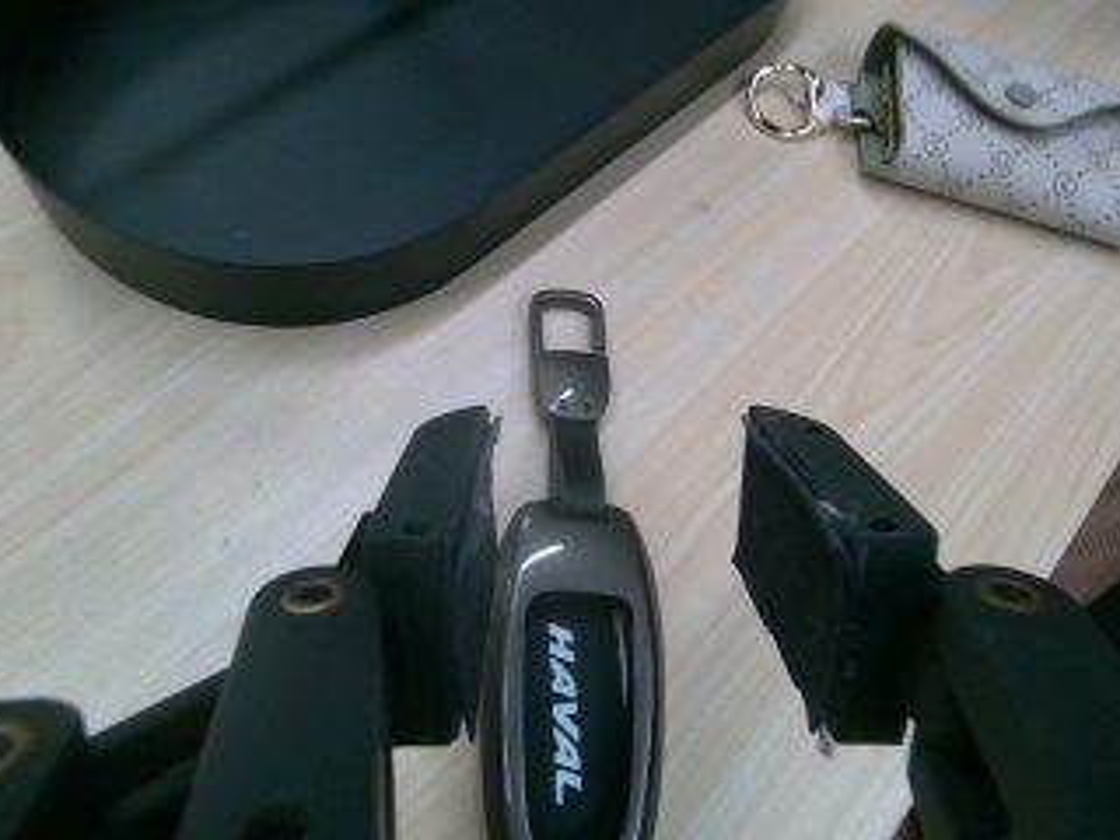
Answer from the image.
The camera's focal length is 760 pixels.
the small metal clasp seen at (x=817, y=96) observed depth:
26.9 centimeters
the small metal clasp seen at (x=817, y=96) grasp width:
3.6 centimeters
